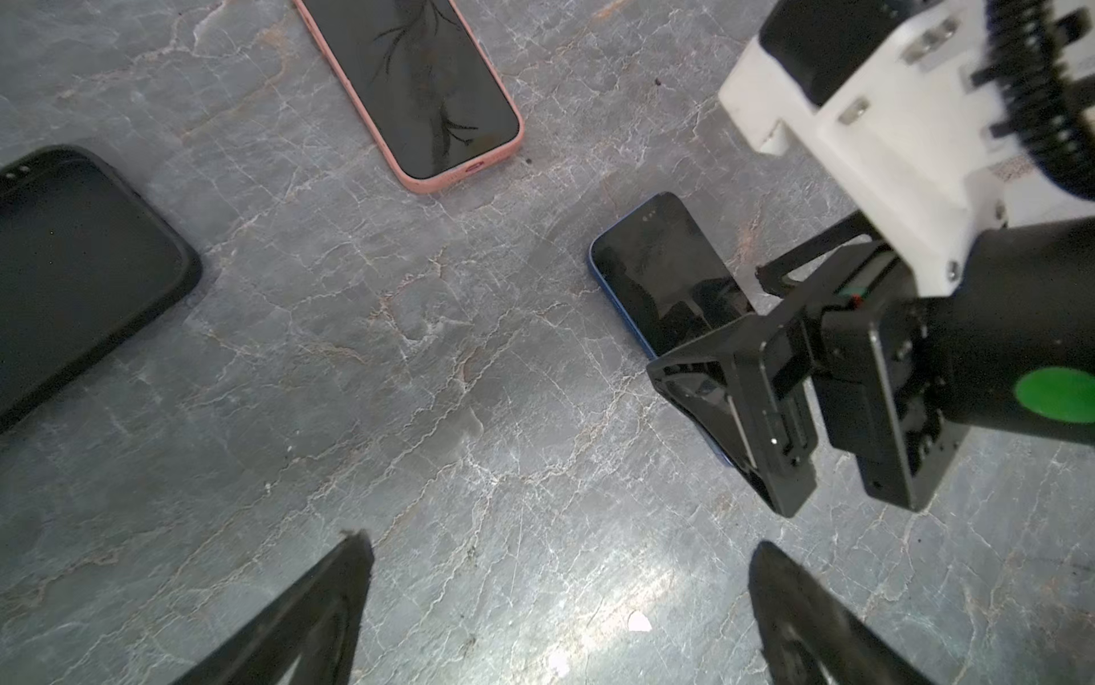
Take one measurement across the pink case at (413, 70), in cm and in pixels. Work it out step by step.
Real size ≈ 7.7 cm
Edge pixels: (355, 106), (473, 35)
Size in the image = √((473 − 355)² + (106 − 35)²) = 138 px
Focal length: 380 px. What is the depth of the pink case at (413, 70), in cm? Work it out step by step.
Depth = focal length × real size ÷ size in the image = 380 × 7.7 ÷ 138 = 21.2 cm
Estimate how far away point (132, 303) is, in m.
0.157
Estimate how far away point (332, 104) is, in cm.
19.7
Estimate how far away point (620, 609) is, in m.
0.189
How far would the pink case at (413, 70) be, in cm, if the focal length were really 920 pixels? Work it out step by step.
Depth = focal length × real size ÷ size in the image = 920 × 7.7 ÷ 138 = 51.3 cm
